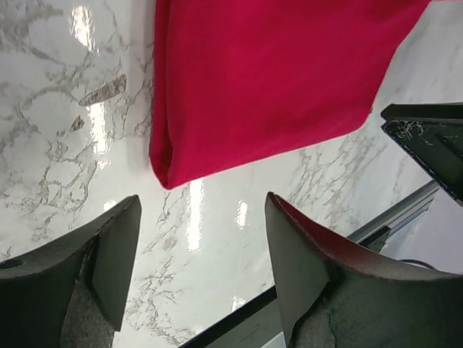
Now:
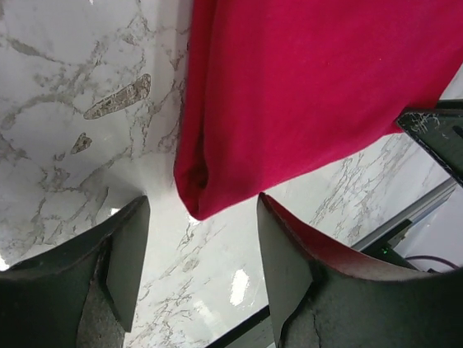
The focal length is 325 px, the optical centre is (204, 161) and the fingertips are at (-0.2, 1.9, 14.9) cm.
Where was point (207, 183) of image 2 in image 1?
[173, 159]
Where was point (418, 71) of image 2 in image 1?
[348, 78]
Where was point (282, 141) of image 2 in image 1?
[231, 128]
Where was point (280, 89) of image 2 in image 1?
[225, 87]
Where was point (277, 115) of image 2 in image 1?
[225, 107]
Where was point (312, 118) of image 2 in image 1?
[256, 112]
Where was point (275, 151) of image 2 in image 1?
[226, 136]
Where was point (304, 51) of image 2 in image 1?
[240, 59]
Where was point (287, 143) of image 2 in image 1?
[237, 130]
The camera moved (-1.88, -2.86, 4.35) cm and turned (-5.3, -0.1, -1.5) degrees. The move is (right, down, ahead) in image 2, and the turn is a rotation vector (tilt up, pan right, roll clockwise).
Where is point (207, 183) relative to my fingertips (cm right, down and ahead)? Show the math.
Same point in image 1: (173, 159)
Lens distortion: small
Corrected for the turn = (173, 159) rotated by (5.3, 0.1, 1.5) degrees = (174, 128)
Parallax in y = 128 - 183 = -55 px
Pixels from centre = 128 - 161 = -33 px
Depth = (focal length · move down - pixels from centre · move ahead) / parallax = (325 · (-2.86) - (-33) · 4.35) / (-55) = (-929.5 - (-143.55)) / (-55) = -785.95 / (-55) = 14.3 cm
Right of the camera = (x - centre x) · depth / focal length = (207 - 204) · 14.3 / 325 = 0.1 cm
Down from the camera = (y - centre y) · depth / focal length = (183 - 161) · 14.3 / 325 = 1.0 cm
Offset = (right, down, depth) - fingertips = (0.1, 1.0, 14.3) - (-0.2, 1.9, 14.9) = (0.3, -0.9, -0.6) cm
Would the fingertips close on that exact spot? maybe
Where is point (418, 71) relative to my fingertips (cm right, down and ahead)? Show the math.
Same point in image 1: (348, 78)
Lens distortion: small
Corrected for the turn = (348, 78) rotated by (5.3, 0.1, 1.5) degrees = (355, 49)
Parallax in x = 355 - 418 = -63 px
Pixels from centre = 355 - 204 = 151 px
Depth = (focal length · move right - pixels from centre · move ahead) / parallax = (325 · (-1.88) - 151 · 4.35) / (-63) = (-611 - 656.85) / (-63) = -1267.85 / (-63) = 20.1 cm
Right of the camera ≈ 13.4 cm
Down from the camera ≈ -5.7 cm
Offset = (right, down, depth) - fingertips = (13.4, -5.7, 20.1) - (-0.2, 1.9, 14.9) = (13.6, -7.6, 5.2) cm
Would the fingertips close on that exact spot? no
